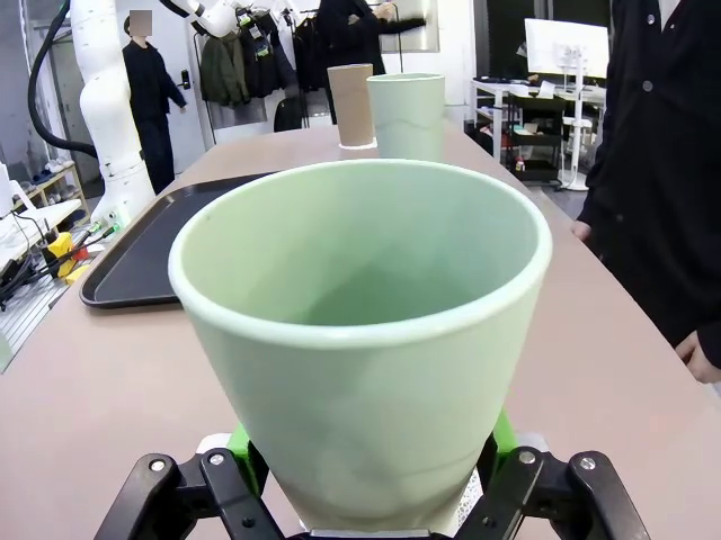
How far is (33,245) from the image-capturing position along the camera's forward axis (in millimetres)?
848

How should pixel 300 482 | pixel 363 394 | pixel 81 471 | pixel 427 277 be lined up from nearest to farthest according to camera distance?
pixel 363 394, pixel 300 482, pixel 427 277, pixel 81 471

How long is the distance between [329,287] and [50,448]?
26.3 cm

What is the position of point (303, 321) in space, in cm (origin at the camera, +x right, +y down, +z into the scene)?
(-1.8, 1.2, 12.8)

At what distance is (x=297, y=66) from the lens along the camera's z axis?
11.542 feet

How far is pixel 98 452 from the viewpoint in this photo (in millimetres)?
219

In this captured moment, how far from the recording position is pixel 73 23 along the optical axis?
0.592 metres

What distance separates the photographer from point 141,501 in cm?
7.6

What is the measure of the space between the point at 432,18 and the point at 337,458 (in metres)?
4.354

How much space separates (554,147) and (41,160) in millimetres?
4332

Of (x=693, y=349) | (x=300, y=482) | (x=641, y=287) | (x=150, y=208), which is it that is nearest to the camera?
(x=300, y=482)

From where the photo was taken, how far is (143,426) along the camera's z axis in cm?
23.8

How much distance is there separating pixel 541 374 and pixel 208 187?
57.5 cm

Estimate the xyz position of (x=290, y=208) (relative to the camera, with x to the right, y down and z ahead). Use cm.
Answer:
(-2.0, -2.1, 11.3)

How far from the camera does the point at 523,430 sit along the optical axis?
0.705 feet

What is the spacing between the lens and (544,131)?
267.1 centimetres

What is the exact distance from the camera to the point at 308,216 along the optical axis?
0.116 m

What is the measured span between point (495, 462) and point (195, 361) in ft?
0.826

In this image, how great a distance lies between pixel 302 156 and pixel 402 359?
740 millimetres

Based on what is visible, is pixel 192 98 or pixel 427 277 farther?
pixel 192 98

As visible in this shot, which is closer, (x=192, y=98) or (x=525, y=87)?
(x=525, y=87)

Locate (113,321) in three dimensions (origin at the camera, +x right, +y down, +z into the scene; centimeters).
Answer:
(-24.1, 3.8, 34.6)

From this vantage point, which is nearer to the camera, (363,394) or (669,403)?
(363,394)
